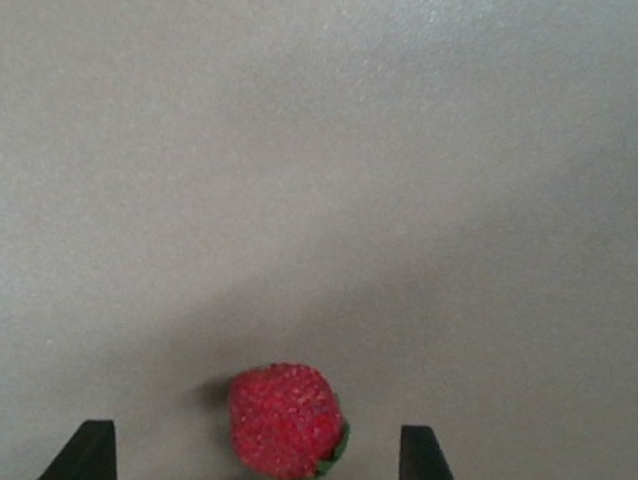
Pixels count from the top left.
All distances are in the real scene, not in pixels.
**What distance separates point (204, 403) from point (603, 15)? Reply in plain English.**
Point (204, 403) and point (603, 15) sit about 165 millimeters from each other.

**Estimate depth: point (204, 403). Reply in plain English.**
From the viewpoint of this photo, point (204, 403) is 188 millimeters away.

**Please compare point (617, 131) and point (82, 5) and say which is nearer to the camera. Reply in plain English.**
Out of point (617, 131) and point (82, 5), closest to the camera is point (82, 5).

**How far from the camera would you say point (241, 228) is? Reply in plain English.**
Point (241, 228) sits 185 millimeters from the camera.

**Length of the straight line joining point (241, 228) and point (617, 131)? Reply in plain English.**
A straight line from point (241, 228) to point (617, 131) would be 117 millimeters long.

**Under 77 millimeters from the camera, point (5, 397)?**
no

**How far does the camera sit from point (503, 2)? Reply in plain English.**
The camera sees point (503, 2) at a depth of 189 millimeters.

